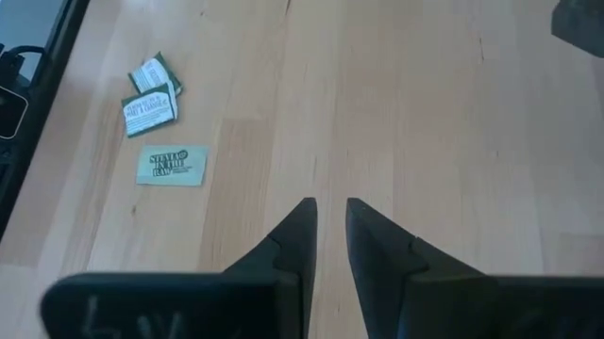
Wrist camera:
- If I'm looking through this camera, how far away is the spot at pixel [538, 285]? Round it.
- The camera is 3 cm from the spot at pixel [538, 285].
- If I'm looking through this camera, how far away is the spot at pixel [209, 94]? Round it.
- The camera is 27 cm from the spot at pixel [209, 94].
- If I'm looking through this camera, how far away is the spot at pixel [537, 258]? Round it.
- The camera is 19 cm from the spot at pixel [537, 258].
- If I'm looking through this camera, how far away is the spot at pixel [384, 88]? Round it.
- The camera is 24 cm from the spot at pixel [384, 88].
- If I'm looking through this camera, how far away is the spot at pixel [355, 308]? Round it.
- The camera is 20 cm from the spot at pixel [355, 308].
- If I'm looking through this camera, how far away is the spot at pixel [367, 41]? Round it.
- The camera is 26 cm from the spot at pixel [367, 41].
